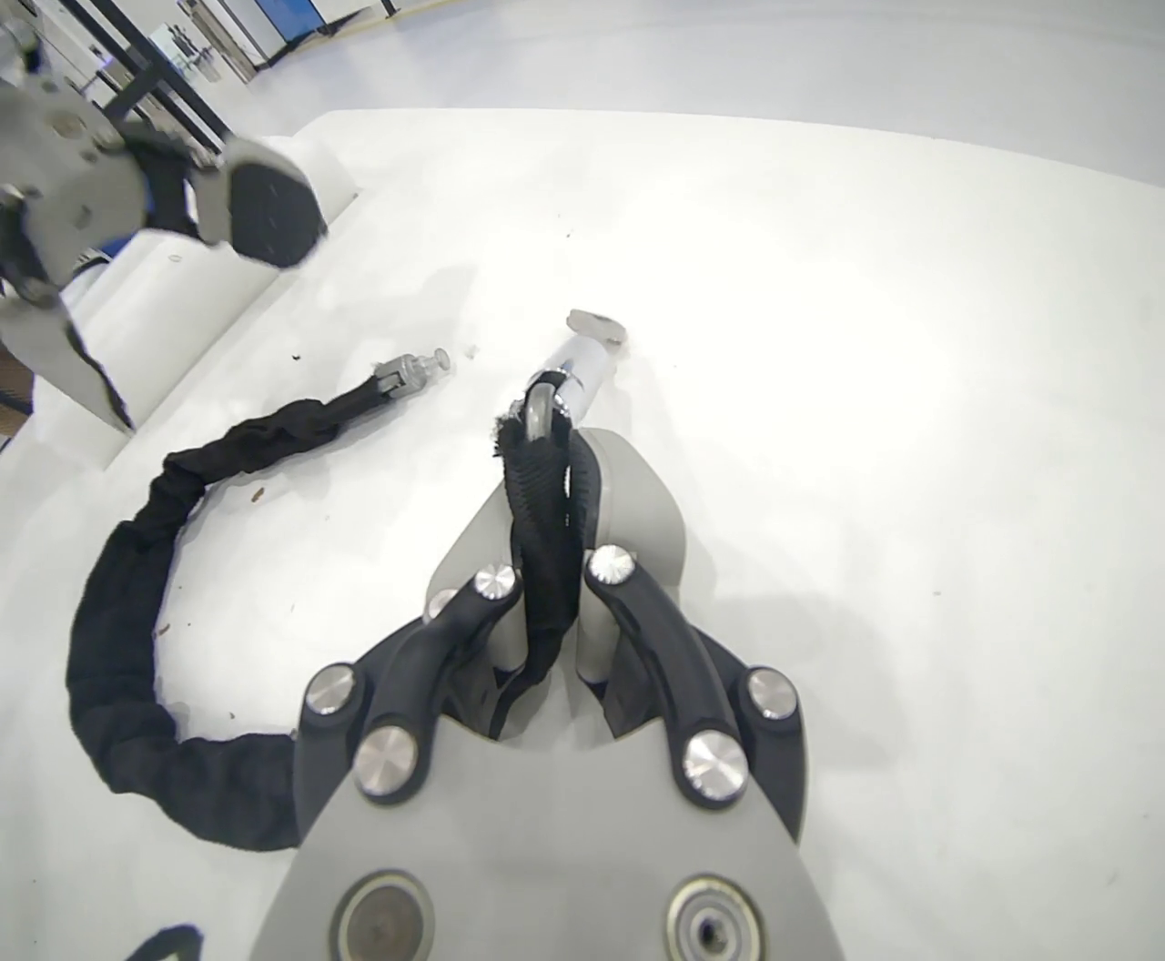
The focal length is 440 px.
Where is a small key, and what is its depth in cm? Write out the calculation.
Position in the image: (598, 322)
Edges: (567, 316), (626, 337)
Apparent size = √((626 - 567)² + (337 - 316)²) = 63 px
Real size ≈ 2.7 cm
Distance = focal length · real size / apparent size = 440 · 2.7 / 63 = 18.9 cm
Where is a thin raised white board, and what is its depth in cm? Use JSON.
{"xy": [182, 302], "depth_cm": 30.1}
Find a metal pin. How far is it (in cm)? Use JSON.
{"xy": [414, 369], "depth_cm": 21.0}
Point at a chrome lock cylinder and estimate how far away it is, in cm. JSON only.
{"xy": [582, 366], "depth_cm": 14.0}
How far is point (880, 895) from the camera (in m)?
0.087
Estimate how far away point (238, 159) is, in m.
0.166
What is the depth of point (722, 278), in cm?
17.5
